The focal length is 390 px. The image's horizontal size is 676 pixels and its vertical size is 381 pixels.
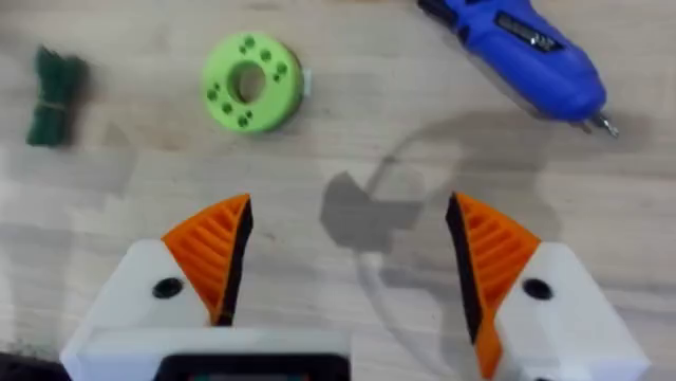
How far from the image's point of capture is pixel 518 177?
1.014 feet

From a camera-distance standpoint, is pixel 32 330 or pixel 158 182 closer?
pixel 158 182

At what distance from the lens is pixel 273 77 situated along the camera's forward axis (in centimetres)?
32.9

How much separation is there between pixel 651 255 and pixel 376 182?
216 mm

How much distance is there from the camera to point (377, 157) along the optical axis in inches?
13.12

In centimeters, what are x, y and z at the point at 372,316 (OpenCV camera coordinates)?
(2.6, 11.8, 34.3)

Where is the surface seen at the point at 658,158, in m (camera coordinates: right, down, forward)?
(0.235, -0.019, 0.287)

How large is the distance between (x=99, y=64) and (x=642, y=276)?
0.52 metres

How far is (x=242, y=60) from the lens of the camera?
335mm

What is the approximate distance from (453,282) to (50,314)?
43.0cm

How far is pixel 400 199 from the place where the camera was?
1.086 ft

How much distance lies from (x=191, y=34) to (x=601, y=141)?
0.36 m

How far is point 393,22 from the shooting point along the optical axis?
0.32 m

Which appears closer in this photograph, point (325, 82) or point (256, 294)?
point (325, 82)

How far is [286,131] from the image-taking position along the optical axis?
35.0 cm

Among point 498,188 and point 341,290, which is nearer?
point 498,188

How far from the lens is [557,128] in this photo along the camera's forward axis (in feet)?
0.99

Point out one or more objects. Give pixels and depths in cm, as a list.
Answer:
- vegetable [53,96]: 38.2 cm
- screwdriver [523,53]: 26.5 cm
- green disc [251,83]: 35.3 cm
